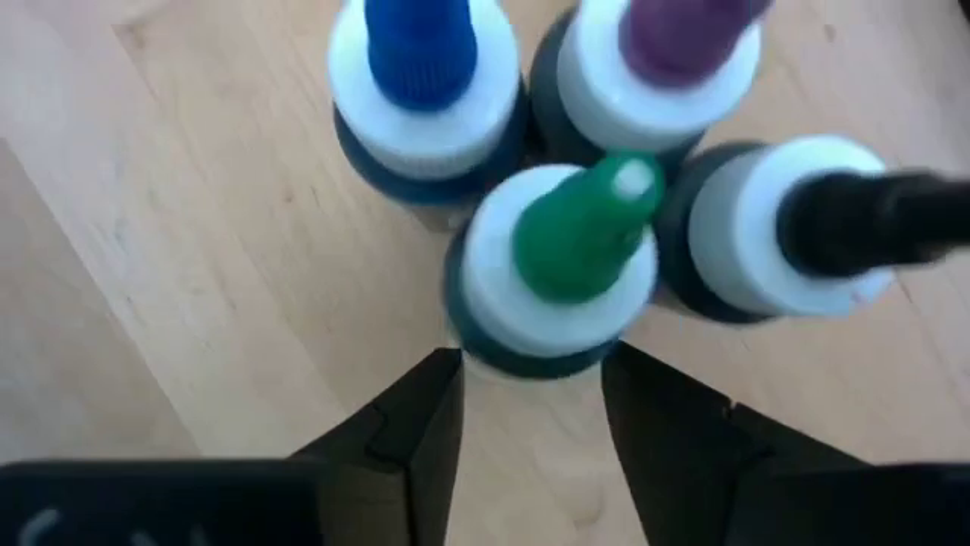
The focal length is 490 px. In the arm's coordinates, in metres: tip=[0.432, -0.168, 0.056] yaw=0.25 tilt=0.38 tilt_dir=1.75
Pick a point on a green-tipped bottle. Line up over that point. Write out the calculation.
Green-tipped bottle: at (569, 244)
Going straight down, the gripper lands at: (537, 357)
Gap right in the image ≈ -0.002 m
Gap up in the image ≈ 0.022 m
Image right, in the arm's axes = (cos(yaw), sin(yaw)) = (cos(0.25), sin(0.25)) = (0.969, 0.247)
Image up, in the arm's axes = (-sin(yaw), cos(yaw)) = (-0.247, 0.969)
Move = gap right × image right + gap up × image up = -0.002 × (0.969, 0.247) + 0.022 × (-0.247, 0.969) = (-0.007, 0.021) m
Target = tip + move = (0.432, -0.168) + (-0.007, 0.021) = (0.425, -0.147) m
Length of the move = √((-0.007)² + 0.021²) = 0.022 m
Lined up before moving (within 0.02 m)? 0.022 ≥ 0.02, so no
